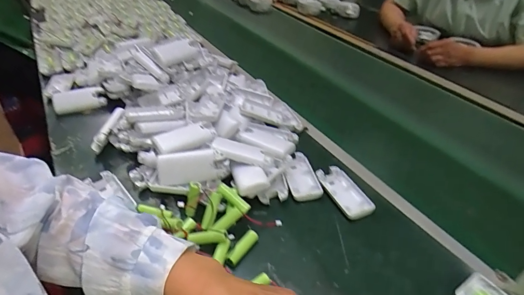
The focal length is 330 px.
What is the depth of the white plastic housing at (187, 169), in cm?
46.9
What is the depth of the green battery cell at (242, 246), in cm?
40.6
